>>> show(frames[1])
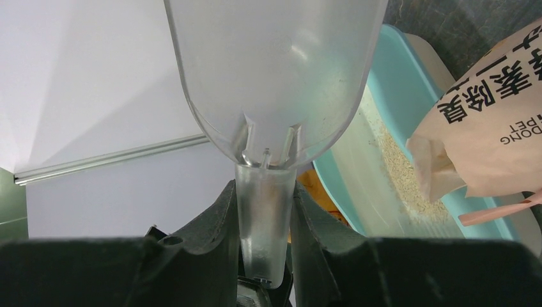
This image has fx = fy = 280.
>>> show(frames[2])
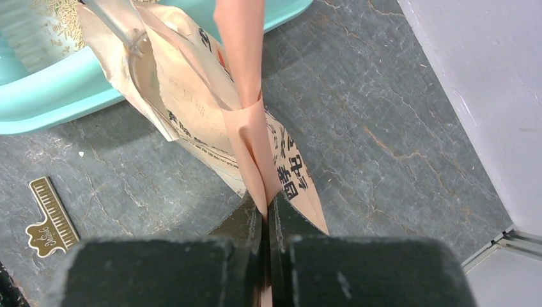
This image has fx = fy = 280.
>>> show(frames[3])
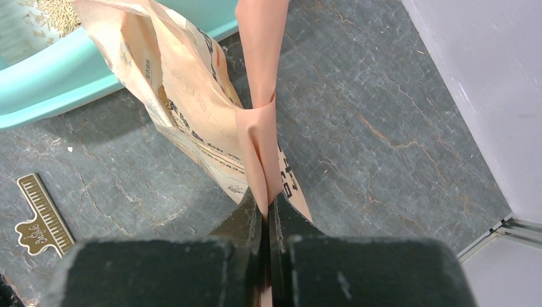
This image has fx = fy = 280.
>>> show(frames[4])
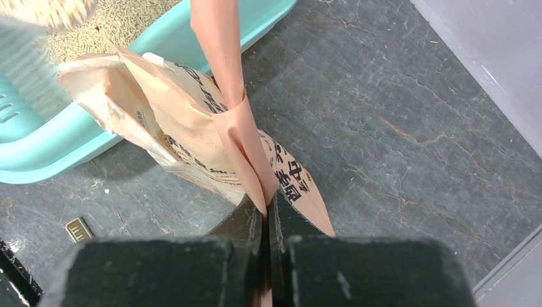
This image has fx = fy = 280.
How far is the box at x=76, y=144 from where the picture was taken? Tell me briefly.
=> Approximately 29.7 centimeters.
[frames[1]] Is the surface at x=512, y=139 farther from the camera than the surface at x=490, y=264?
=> yes
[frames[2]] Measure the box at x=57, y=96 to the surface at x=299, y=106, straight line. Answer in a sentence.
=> It comes to 30.5 centimeters.
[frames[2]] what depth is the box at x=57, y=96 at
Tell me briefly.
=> Depth: 27.7 centimeters.
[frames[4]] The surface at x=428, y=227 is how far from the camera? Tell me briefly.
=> Looks like 42.1 centimeters.
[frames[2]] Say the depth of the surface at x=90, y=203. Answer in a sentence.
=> I'd say 37.7 centimeters.
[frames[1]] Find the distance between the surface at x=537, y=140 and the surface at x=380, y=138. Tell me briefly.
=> roughly 43.3 centimeters
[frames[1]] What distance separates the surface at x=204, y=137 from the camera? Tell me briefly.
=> Somewhere near 103.2 centimeters.
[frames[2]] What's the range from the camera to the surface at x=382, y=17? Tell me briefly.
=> 46.3 centimeters from the camera.
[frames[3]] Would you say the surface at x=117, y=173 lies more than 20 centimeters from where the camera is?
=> yes
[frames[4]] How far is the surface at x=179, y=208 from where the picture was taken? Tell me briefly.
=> Approximately 40.1 centimeters.
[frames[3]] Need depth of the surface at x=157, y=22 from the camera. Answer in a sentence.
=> That's 11.3 centimeters.
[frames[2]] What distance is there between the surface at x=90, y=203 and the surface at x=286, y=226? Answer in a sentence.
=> My estimate is 38.9 centimeters.
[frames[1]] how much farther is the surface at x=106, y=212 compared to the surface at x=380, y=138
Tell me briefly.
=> 25.2 centimeters.
